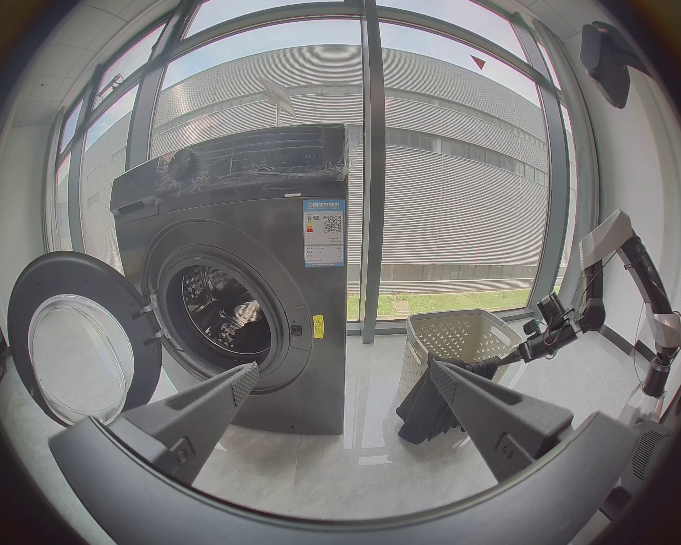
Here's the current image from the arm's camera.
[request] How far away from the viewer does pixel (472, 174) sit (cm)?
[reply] 83.7 cm
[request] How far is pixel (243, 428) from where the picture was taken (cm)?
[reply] 48.8 cm
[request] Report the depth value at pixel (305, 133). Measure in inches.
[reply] 9.6 in
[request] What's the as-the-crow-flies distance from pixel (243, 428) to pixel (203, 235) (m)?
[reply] 0.665 m
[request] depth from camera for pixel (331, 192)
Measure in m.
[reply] 0.273 m
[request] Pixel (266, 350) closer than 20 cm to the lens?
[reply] no
